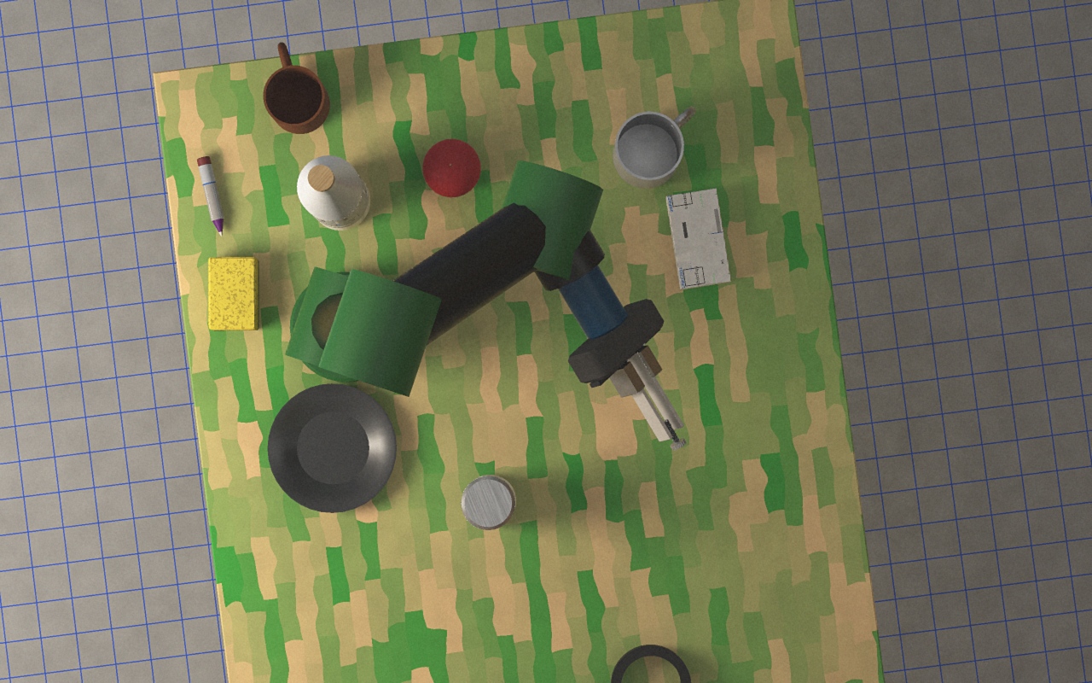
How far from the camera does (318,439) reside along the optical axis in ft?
10.952

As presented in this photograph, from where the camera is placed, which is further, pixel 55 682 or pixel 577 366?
pixel 55 682

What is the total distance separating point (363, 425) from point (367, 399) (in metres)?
0.035

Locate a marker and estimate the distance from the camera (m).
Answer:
[211,192], 3.336 m

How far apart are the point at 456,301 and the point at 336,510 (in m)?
0.490

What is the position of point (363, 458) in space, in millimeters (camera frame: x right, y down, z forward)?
(-232, 148, 3337)

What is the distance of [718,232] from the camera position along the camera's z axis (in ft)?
10.920

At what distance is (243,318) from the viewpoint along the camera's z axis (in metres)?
3.309

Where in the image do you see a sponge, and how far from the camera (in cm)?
[233, 294], 331.0 cm

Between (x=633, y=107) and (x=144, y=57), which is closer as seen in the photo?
(x=633, y=107)

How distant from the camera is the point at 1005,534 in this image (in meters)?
4.002

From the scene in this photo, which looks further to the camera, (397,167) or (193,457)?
(193,457)

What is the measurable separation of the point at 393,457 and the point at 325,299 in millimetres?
246

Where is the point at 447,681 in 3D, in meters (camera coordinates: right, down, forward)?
(-0.124, 0.430, 3.332)

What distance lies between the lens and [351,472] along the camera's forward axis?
3.337 meters

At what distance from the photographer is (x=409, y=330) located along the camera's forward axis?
9.426 ft

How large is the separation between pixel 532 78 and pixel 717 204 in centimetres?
28.5

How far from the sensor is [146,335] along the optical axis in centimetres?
401.2

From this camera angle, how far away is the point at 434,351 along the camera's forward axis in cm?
334.6
